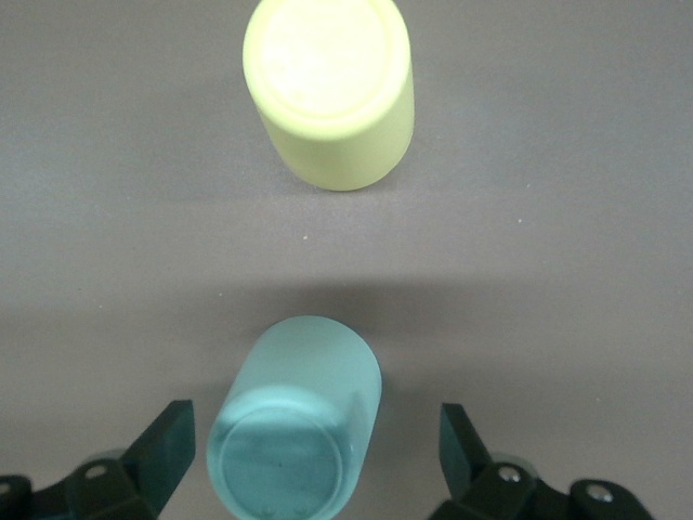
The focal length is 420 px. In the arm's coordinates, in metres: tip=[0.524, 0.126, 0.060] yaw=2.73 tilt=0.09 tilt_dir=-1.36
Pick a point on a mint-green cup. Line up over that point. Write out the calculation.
Mint-green cup: pixel (291, 434)
Spot straight below the gripper: (321, 414)
Error right in the image: about -0.008 m
Error up in the image: about 0.003 m
Image right, in the arm's axes = (cos(yaw), sin(yaw)) = (cos(2.73), sin(2.73)) = (-0.916, 0.400)
Image up, in the arm's axes = (-sin(yaw), cos(yaw)) = (-0.400, -0.916)
Move = error right * image right + error up * image up = -0.008 * (-0.916, 0.400) + 0.003 * (-0.400, -0.916) = (0.006, -0.006) m
Target = tip + move = (0.524, 0.126) + (0.006, -0.006) = (0.530, 0.120) m
Distance to move = sqrt(0.006^2 + (-0.006)^2) = 0.008 m
Lined up already (within 0.02 m)? 0.008 < 0.02, so yes
